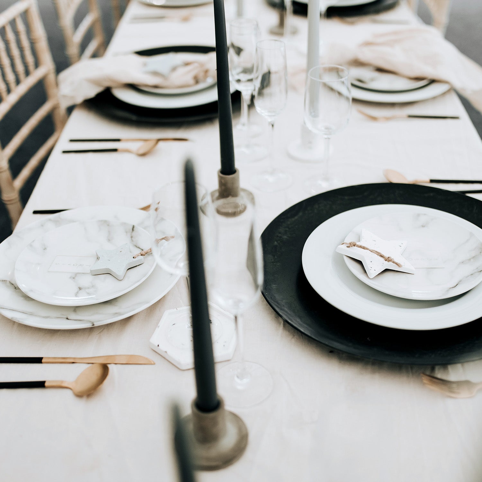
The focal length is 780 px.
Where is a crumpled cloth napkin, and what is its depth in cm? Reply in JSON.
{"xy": [133, 74], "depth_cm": 144.6}
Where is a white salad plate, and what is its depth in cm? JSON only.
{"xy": [75, 260], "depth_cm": 106.2}
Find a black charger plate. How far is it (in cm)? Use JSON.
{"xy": [159, 114], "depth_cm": 141.1}
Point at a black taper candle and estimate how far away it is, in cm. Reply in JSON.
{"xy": [199, 301], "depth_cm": 75.1}
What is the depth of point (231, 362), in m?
0.954
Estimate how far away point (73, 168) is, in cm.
130.0
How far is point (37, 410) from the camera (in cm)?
91.4
